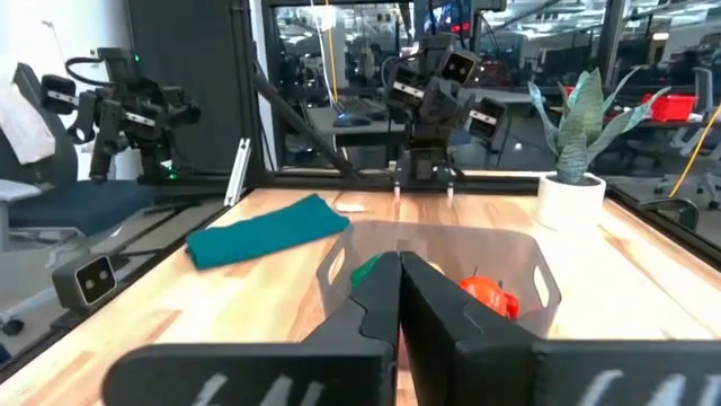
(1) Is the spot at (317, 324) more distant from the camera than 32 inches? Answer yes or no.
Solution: no
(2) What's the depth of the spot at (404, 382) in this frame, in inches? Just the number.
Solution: 11.9
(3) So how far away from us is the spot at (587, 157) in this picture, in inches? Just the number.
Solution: 21.7
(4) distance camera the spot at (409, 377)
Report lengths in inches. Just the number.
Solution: 12.1
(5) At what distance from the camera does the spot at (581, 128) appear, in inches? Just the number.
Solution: 20.7
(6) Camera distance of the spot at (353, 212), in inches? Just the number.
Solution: 25.9
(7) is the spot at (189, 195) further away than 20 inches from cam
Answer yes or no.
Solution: yes
